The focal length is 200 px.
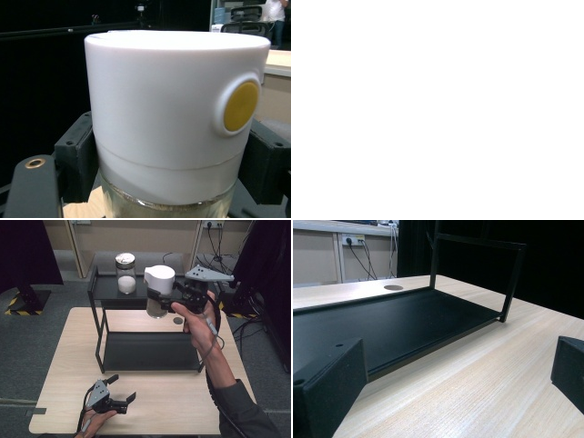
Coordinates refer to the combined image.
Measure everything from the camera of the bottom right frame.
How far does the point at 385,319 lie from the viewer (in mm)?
324

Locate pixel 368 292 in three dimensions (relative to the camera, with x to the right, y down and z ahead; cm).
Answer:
(-16.0, -8.3, 45.7)

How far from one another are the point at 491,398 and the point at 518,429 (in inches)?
1.50

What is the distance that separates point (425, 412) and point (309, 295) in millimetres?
358

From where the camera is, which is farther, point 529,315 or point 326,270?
point 326,270

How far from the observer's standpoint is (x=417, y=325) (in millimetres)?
316

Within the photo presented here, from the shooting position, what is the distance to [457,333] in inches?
11.83

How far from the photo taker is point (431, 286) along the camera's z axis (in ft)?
1.590

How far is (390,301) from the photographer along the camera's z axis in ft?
1.301

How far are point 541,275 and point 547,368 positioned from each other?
2.918 ft

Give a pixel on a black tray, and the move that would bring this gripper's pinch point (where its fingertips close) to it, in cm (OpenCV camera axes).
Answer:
(387, 319), offset (-9.6, -2.3, 21.1)

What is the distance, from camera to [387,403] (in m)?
0.183

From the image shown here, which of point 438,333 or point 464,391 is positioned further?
point 438,333

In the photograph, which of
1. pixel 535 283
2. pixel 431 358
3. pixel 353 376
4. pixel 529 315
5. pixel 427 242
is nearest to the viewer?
pixel 353 376

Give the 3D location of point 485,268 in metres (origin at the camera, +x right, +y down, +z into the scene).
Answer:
(0.288, -0.371, 1.206)

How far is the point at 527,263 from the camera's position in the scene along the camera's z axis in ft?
3.407

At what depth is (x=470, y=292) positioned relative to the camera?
569mm

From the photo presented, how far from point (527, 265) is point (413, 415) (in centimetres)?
108.2
